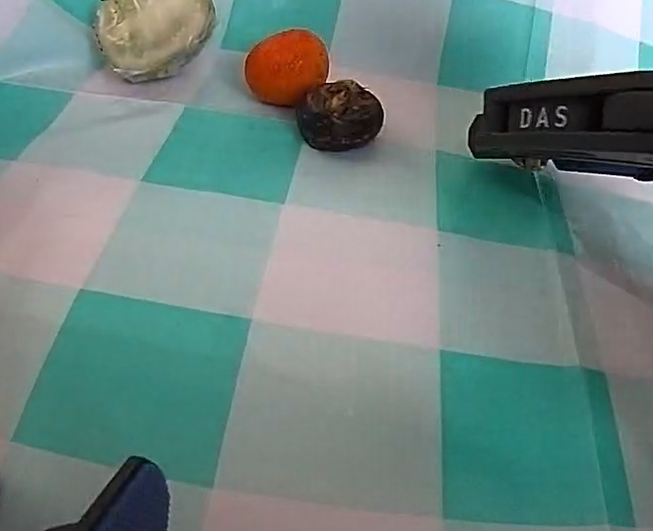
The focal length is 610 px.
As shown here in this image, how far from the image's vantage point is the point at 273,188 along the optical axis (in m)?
0.230

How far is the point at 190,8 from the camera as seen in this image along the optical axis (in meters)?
0.265

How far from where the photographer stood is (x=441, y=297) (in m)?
0.198

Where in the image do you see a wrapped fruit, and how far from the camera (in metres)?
[156, 25], 0.263 metres

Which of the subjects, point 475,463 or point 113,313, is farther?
point 113,313

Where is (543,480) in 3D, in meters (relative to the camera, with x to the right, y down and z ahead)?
(0.058, 0.059, 0.150)

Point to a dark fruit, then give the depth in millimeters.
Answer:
[340, 115], 241 millimeters

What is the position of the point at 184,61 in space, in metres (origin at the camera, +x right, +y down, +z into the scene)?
(-0.069, -0.096, 0.272)

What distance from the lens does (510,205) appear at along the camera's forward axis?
9.57 inches

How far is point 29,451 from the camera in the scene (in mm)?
139

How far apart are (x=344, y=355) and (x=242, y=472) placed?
48 millimetres

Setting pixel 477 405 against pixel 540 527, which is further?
pixel 477 405

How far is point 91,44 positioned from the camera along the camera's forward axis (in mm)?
282

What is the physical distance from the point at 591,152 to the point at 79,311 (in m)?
0.153

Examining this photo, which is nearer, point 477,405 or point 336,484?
point 336,484

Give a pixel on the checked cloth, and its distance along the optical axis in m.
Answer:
(343, 355), 0.176 m

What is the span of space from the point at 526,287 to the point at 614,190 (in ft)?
0.324

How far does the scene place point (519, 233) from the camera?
229 millimetres

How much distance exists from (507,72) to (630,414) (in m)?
0.198

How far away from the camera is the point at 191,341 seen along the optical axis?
17.3 centimetres
